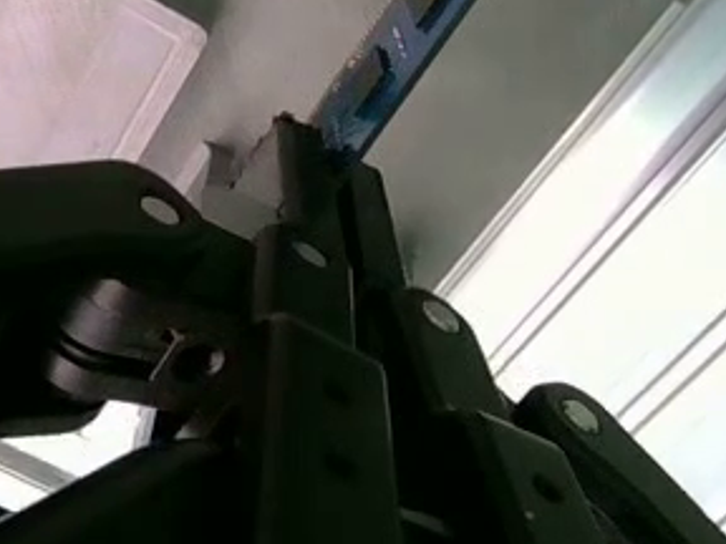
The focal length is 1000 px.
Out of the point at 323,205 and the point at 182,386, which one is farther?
the point at 323,205

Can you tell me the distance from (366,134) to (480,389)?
51 mm

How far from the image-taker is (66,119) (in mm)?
194

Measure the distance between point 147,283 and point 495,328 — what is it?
148mm

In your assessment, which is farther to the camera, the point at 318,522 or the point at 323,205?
the point at 323,205

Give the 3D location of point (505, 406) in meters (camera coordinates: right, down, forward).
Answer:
(0.017, 0.016, 0.122)

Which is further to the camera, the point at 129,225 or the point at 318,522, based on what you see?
the point at 129,225

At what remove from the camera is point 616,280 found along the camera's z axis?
236mm

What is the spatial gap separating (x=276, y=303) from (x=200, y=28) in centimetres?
9.3

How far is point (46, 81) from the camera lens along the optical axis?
198 mm

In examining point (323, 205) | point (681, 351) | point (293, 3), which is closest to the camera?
point (323, 205)

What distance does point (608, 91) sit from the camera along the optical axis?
0.213 m

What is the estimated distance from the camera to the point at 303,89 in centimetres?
20.2

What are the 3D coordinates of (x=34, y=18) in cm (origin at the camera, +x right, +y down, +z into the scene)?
(-6.5, -5.1, 19.2)

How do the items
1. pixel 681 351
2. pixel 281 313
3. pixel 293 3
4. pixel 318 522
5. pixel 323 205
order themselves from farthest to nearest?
pixel 681 351
pixel 293 3
pixel 323 205
pixel 281 313
pixel 318 522

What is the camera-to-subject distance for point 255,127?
8.10 inches

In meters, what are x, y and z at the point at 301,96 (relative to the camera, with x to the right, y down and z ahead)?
(-0.013, -0.036, 0.203)

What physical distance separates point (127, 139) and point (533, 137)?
83mm

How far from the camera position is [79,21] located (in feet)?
0.631

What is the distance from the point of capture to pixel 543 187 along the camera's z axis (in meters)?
0.224

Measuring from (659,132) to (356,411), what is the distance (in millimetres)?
144

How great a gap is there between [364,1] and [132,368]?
0.109 metres

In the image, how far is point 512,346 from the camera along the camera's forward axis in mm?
245
